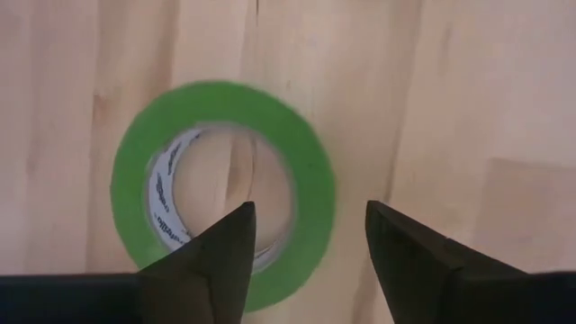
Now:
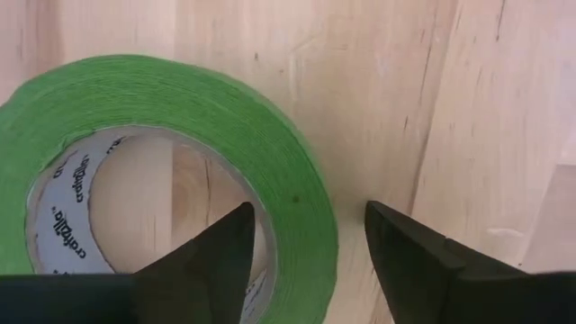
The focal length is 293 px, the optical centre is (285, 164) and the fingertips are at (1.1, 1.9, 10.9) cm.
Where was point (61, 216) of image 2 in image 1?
[160, 180]
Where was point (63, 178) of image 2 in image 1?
[166, 155]
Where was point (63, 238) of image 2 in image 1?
[159, 194]
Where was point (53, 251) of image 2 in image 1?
[154, 201]
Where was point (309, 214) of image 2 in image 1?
[318, 175]
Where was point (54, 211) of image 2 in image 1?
[158, 175]
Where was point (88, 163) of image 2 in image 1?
[179, 148]
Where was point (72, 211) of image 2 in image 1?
[165, 179]
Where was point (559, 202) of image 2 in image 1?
[495, 185]
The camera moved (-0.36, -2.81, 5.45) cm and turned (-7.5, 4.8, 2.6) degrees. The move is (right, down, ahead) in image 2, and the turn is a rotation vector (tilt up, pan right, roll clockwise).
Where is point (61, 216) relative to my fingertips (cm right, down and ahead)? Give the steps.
Match in image 1: (160, 180)
Lens distortion: small
With the camera's turn undone = (160, 180) rotated by (7.5, -4.8, -2.6) degrees = (130, 148)
Shift in x = 130 - 61 = 69 px
Pixels from centre = 130 - 285 = -155 px
Depth = (focal length * move right - pixels from centre * move ahead) / shift = (293 * (-0.36) - (-155) * 5.45) / 69 = (-105.48 - (-844.75)) / 69 = 739.27 / 69 = 10.7 cm
Right of the camera = (x - centre x) * depth / focal length = (61 - 285) * 10.7 / 293 = -8.2 cm
Down from the camera = (y - centre y) * depth / focal length = (216 - 164) * 10.7 / 293 = 1.9 cm
From the fingertips = (right, down, depth) - fingertips = (-8.2, 1.9, 10.7) - (1.1, 1.9, 10.9) = (-9.3, 0.0, -0.2) cm
Between the fingers? no
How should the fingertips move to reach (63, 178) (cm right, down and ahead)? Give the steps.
Match in image 1: (166, 155)
Lens distortion: small
With the camera's turn undone = (166, 155) rotated by (7.5, -4.8, -2.6) degrees = (133, 121)
Shift in x = 133 - 63 = 70 px
Pixels from centre = 133 - 285 = -152 px
Depth = (focal length * move right - pixels from centre * move ahead) / shift = (293 * (-0.36) - (-152) * 5.45) / 70 = (-105.48 - (-828.4)) / 70 = 722.92 / 70 = 10.3 cm
Right of the camera = (x - centre x) * depth / focal length = (63 - 285) * 10.3 / 293 = -7.8 cm
Down from the camera = (y - centre y) * depth / focal length = (178 - 164) * 10.3 / 293 = 0.5 cm
From the fingertips = (right, down, depth) - fingertips = (-7.8, 0.5, 10.3) - (1.1, 1.9, 10.9) = (-8.9, -1.4, -0.6) cm
Between the fingers? no
